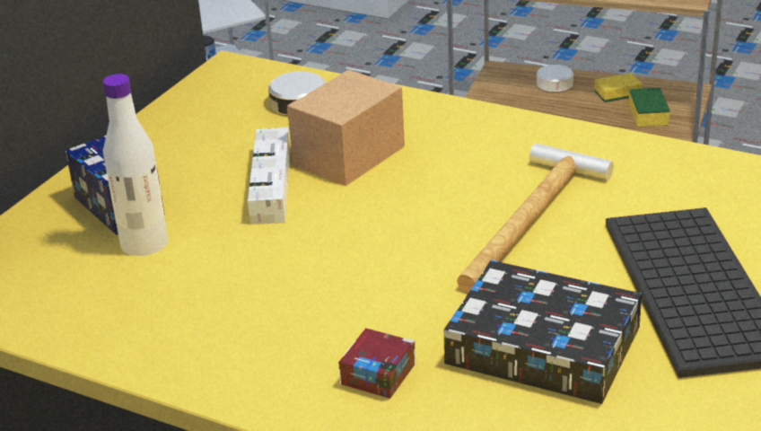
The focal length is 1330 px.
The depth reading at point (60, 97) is 1.88 m.
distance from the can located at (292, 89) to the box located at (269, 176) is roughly 0.25 m
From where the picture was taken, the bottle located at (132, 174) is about 1.60 m away.
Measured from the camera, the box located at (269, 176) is 1.74 m away.
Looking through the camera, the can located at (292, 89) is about 1.95 m away.
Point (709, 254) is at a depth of 1.58 m.
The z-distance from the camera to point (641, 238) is 1.61 m.
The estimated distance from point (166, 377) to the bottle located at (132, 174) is 0.27 m.
